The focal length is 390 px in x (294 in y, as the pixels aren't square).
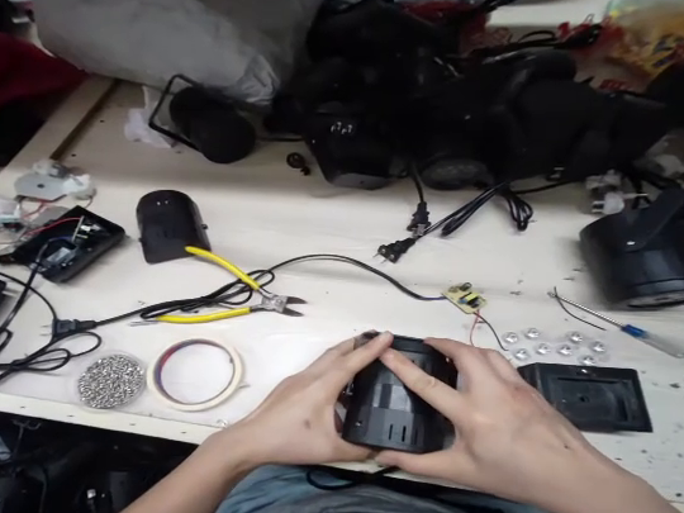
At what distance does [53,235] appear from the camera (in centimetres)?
41.1

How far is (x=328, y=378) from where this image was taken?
0.290m

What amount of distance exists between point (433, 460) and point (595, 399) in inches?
6.81

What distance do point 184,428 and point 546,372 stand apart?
1.065 ft

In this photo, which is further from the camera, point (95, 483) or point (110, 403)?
point (95, 483)

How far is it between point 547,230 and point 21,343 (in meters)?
0.592

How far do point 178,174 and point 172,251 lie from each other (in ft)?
0.571

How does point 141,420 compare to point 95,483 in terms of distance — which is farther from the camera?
point 95,483

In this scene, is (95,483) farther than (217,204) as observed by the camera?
Yes

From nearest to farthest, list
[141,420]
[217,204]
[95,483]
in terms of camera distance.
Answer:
[141,420], [217,204], [95,483]

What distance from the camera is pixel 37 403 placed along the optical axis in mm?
321

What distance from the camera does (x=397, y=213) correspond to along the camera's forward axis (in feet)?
1.601

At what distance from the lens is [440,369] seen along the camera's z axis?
0.306 m

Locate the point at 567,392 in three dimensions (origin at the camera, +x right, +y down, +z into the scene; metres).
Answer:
(0.188, 0.154, 0.347)

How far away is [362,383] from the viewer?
31.4 centimetres

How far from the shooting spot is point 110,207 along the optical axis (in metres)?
0.475

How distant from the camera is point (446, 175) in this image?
1.568 feet

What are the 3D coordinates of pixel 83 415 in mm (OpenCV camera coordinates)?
(-243, 196, 318)

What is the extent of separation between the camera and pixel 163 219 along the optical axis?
42.1 cm

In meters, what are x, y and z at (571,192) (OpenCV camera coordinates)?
(0.257, -0.093, 0.512)

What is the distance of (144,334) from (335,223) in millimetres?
267

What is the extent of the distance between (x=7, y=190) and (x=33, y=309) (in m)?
0.220

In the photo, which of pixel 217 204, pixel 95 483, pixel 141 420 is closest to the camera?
pixel 141 420
